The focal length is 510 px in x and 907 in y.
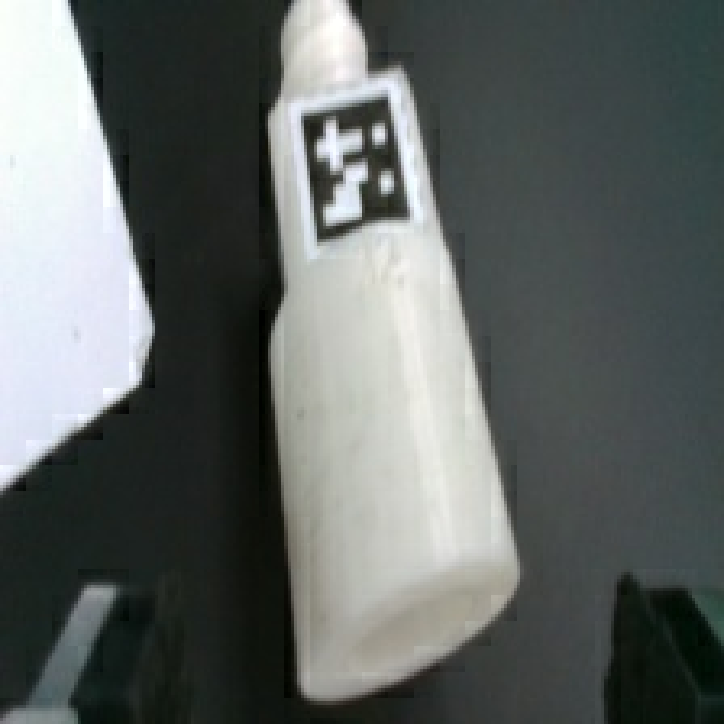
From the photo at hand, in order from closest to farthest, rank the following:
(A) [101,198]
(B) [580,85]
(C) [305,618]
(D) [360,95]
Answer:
(C) [305,618], (D) [360,95], (A) [101,198], (B) [580,85]

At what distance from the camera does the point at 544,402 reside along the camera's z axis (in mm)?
135

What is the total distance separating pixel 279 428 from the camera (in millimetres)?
97

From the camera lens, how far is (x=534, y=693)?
0.120 metres

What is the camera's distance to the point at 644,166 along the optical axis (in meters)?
0.154

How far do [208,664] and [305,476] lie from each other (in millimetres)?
46

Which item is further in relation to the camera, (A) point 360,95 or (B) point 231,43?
(B) point 231,43

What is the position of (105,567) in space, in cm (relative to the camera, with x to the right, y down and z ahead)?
(-6.0, 2.7, 11.7)

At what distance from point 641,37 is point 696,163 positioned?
2.8cm

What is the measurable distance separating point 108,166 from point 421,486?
0.104 m

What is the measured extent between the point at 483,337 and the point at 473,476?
2.24 inches

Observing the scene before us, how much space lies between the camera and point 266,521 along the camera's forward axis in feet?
0.402

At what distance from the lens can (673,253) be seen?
0.148 meters

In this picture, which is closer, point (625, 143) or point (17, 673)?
point (17, 673)

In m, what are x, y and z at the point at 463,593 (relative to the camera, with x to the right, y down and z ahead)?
(0.016, 0.022, 0.083)

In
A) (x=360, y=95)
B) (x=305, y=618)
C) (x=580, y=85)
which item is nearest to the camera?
(x=305, y=618)

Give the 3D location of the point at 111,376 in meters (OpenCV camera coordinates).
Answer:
(-0.063, 0.003, 0.125)

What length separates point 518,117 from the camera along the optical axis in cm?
15.3

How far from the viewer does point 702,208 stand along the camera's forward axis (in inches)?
6.01

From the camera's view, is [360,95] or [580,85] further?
[580,85]

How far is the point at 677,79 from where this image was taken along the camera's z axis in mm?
162

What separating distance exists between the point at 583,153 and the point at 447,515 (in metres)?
0.101

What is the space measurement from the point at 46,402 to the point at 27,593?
2.5 centimetres
